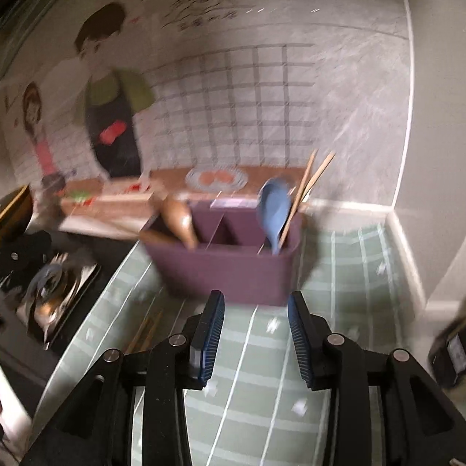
[request] Estimate the camera's range to the purple box. [millimeters] Leave out the unit.
[reply] 233
[request] Need the blue spoon's length. [millimeters] Leave out the unit.
[reply] 72
[request] Quick one: is the blue spoon under 70 millimeters wide?
[reply] Yes.
